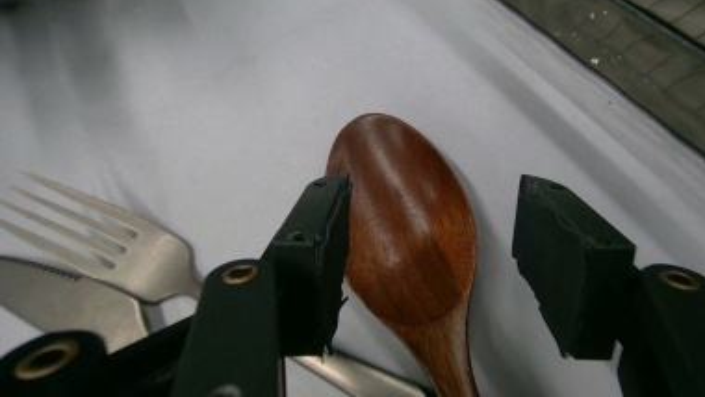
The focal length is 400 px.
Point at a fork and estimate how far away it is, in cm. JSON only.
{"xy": [145, 266], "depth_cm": 13.4}
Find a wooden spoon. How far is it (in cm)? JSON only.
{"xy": [410, 262], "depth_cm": 9.3}
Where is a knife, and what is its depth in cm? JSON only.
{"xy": [56, 299], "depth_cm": 13.1}
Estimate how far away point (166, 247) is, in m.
0.137
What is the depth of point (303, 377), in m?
0.111
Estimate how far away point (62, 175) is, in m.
0.164
